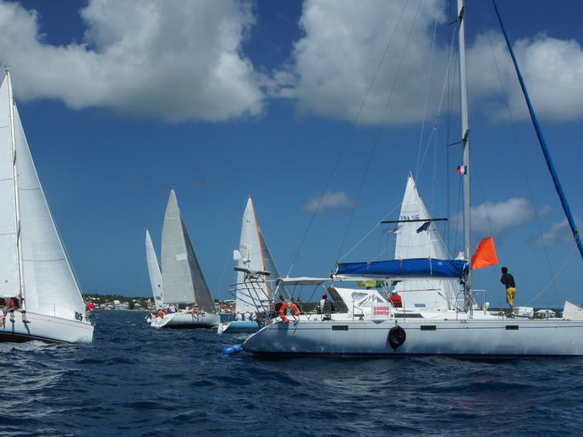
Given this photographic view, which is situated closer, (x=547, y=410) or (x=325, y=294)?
(x=547, y=410)

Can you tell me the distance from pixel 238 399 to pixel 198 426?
3031 millimetres

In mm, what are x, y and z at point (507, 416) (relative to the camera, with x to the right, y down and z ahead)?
(4023, 3719, 11599)

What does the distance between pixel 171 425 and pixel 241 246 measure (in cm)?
3593

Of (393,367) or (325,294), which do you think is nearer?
(393,367)

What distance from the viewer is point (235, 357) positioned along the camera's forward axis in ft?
71.3

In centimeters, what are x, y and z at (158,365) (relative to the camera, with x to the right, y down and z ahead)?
(-427, 474, 1910)

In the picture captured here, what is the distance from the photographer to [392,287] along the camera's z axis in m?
24.4

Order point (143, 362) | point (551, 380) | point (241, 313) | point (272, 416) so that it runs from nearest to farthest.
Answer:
point (272, 416) → point (551, 380) → point (143, 362) → point (241, 313)

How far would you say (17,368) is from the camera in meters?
15.6

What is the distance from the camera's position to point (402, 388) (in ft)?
48.6

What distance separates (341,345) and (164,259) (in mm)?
31742

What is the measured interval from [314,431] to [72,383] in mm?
6663

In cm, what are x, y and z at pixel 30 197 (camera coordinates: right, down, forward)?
(-1082, -87, 2442)

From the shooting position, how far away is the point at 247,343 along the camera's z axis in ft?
66.9

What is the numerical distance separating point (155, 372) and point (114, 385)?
10.2ft

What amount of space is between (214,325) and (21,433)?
132 feet

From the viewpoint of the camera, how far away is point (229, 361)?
20594 mm

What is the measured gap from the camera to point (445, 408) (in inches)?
484

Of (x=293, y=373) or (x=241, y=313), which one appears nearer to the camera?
(x=293, y=373)

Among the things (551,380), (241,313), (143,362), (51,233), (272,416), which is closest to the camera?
(272,416)

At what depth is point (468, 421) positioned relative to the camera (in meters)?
11.1

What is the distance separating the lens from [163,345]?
2844 centimetres
